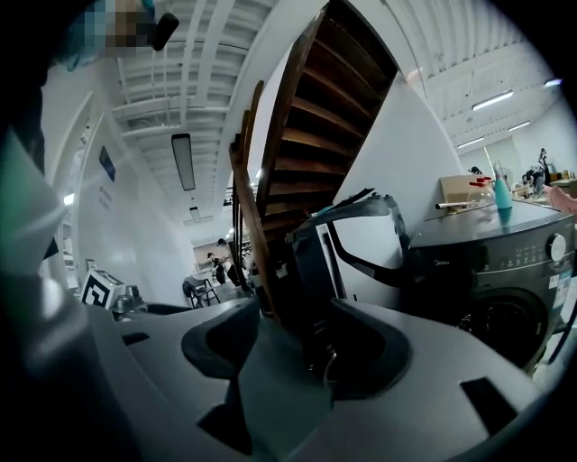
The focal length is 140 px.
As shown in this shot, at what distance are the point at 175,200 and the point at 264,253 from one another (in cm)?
283.0

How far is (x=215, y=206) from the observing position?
141.36 inches

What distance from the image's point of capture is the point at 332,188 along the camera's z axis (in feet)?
6.199

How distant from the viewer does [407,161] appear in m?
1.166

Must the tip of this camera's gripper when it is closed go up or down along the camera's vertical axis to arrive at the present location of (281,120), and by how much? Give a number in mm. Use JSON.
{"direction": "up", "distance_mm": 908}

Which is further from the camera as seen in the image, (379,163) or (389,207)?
(379,163)

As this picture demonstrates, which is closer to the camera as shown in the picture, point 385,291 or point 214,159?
point 385,291

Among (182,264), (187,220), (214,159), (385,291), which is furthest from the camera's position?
(187,220)

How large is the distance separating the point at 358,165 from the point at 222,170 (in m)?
2.243

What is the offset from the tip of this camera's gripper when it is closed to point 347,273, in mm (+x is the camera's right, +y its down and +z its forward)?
(313, 169, 578)

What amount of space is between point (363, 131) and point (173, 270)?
367.1cm

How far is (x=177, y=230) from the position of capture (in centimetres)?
283.8

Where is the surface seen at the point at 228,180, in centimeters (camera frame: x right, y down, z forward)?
(-119.8, -100.0, 240.7)

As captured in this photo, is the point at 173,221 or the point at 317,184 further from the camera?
the point at 173,221

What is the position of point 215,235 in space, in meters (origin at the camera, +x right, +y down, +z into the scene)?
(-2.503, 0.081, 4.178)

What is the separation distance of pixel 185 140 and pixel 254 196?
101.6cm

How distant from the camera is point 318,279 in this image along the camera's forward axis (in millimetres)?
828

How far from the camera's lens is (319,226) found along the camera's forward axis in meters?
0.767

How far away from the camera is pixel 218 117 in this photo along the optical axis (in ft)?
4.109

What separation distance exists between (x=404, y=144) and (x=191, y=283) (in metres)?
3.981

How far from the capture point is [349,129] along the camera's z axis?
122.9 cm

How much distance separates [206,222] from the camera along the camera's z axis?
4002 mm

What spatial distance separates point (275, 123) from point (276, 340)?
2096 mm

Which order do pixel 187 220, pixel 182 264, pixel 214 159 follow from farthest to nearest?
pixel 187 220 > pixel 182 264 > pixel 214 159

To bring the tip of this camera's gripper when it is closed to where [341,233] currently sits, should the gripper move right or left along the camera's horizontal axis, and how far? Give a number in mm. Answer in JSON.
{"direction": "right", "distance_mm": 272}

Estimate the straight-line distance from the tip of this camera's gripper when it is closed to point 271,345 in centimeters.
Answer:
159.6

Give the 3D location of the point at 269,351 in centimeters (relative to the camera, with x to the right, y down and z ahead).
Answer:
(-21.8, 121.0, 111.8)
